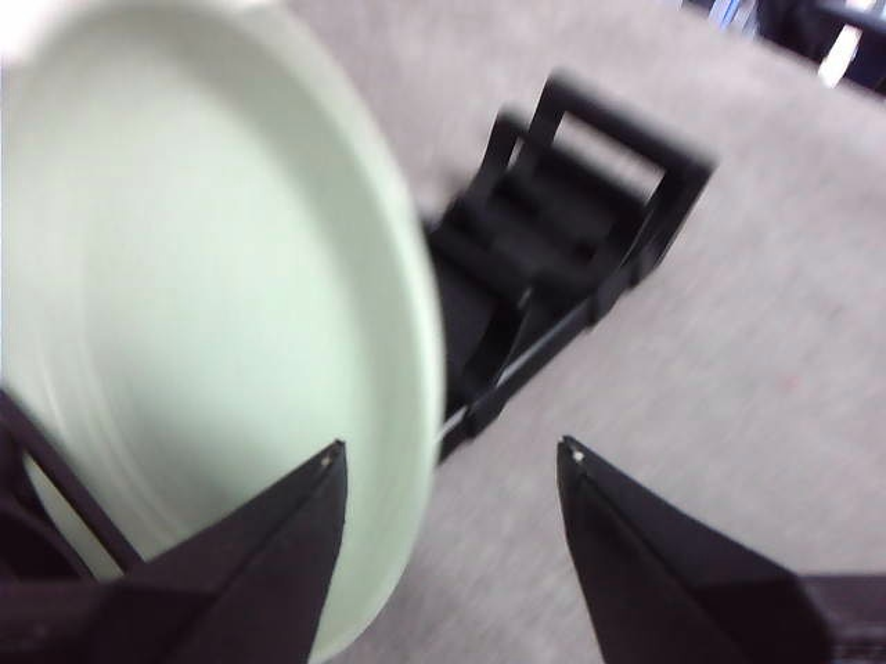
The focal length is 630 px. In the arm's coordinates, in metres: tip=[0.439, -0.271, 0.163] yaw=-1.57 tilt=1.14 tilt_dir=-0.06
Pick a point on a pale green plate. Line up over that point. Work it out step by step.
Pale green plate: pixel (219, 298)
Going straight down, the gripper lands at: (434, 536)
Offset right in the picture ≈ -0.073 m
Offset up in the picture ≈ 0.081 m
Picture right, in the arm's axes = (cos(yaw), sin(yaw)) = (cos(-1.57), sin(-1.57)) = (0.001, -1.000)
Picture up, in the arm's axes = (-sin(yaw), cos(yaw)) = (1.000, 0.001)
Move = offset right × picture right + offset up × picture up = -0.073 × (0.001, -1.000) + 0.081 × (1.000, 0.001) = (0.081, 0.073) m
Goal = tip + move = (0.439, -0.271) + (0.081, 0.073) = (0.520, -0.198) m
Length of the move = √(0.081² + 0.073²) = 0.109 m
Lined up to begin with (within 0.02 m)? 0.109 ≥ 0.02, so no
